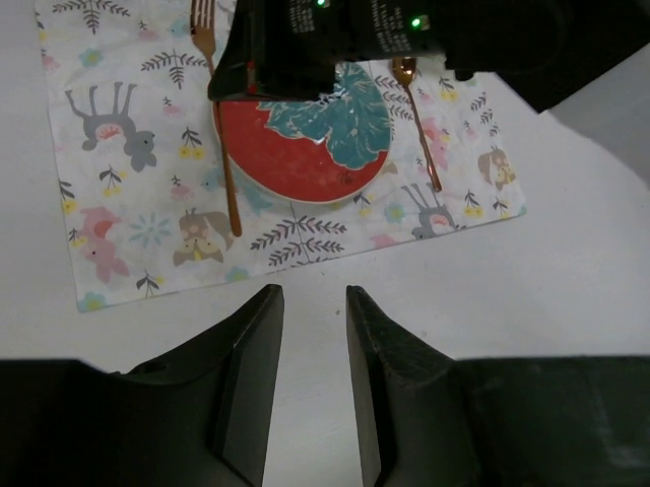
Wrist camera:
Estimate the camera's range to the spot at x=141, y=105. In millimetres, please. 436 mm.
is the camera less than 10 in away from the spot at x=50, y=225 No.
